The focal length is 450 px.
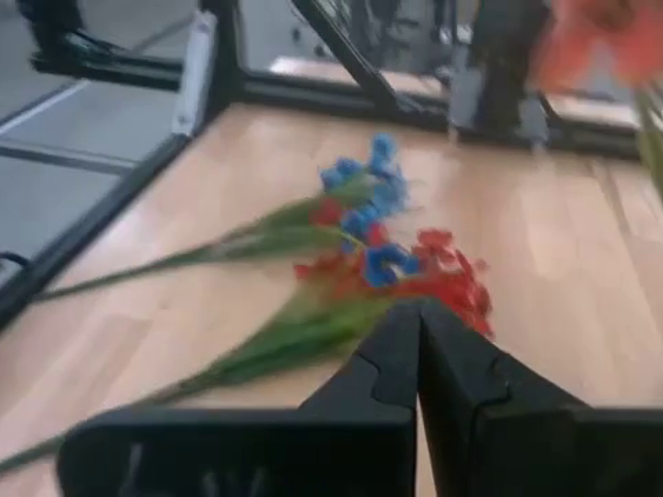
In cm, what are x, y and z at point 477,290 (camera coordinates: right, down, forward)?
(9.3, 2.7, 27.9)

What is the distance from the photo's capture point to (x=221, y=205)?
1.433ft

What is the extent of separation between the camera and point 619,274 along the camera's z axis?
37.4 cm

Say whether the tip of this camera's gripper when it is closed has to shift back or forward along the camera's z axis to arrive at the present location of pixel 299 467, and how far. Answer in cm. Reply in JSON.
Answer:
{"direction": "back", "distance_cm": 7.3}

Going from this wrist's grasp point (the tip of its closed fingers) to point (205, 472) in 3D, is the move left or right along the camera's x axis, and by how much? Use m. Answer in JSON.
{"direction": "left", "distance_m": 0.031}

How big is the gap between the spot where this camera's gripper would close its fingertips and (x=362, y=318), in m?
0.192

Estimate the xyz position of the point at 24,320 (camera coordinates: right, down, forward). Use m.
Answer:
(-0.213, 0.051, 0.332)

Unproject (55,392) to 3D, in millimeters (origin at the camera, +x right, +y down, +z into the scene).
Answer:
(-168, 88, 290)

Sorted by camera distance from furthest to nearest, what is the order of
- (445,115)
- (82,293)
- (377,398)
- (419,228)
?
1. (445,115)
2. (419,228)
3. (82,293)
4. (377,398)

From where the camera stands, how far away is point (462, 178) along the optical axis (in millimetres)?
483

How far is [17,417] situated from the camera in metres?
0.278

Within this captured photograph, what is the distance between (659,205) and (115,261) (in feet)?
1.778

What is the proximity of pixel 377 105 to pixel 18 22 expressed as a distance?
365.4 centimetres

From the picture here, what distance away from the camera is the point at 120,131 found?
2182 millimetres

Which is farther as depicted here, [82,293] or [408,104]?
[408,104]

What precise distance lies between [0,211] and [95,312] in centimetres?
171.7

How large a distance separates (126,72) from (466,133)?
0.465 meters

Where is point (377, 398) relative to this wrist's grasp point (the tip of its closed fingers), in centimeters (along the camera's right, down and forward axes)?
(-1.4, 0.3, -4.7)

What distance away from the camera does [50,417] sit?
277 millimetres

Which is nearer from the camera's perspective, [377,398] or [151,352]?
[377,398]

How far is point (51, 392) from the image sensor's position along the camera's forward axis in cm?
29.0

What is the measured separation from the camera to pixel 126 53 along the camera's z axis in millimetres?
658

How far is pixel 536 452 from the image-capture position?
4.3 cm

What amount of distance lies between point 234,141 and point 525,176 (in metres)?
0.337

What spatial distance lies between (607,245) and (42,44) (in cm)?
73.7

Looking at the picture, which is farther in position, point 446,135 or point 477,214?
point 446,135

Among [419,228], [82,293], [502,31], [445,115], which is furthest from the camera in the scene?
[445,115]
